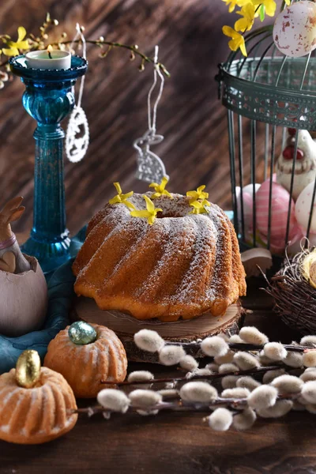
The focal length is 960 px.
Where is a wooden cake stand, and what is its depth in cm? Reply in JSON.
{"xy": [162, 329], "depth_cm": 96.0}
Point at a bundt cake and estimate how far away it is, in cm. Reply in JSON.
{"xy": [161, 259], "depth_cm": 96.2}
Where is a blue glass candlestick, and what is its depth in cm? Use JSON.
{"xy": [49, 156], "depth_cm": 107.2}
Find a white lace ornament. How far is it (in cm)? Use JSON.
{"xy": [78, 119], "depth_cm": 113.3}
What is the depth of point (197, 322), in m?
0.972
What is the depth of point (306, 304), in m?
0.962
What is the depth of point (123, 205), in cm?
101.6
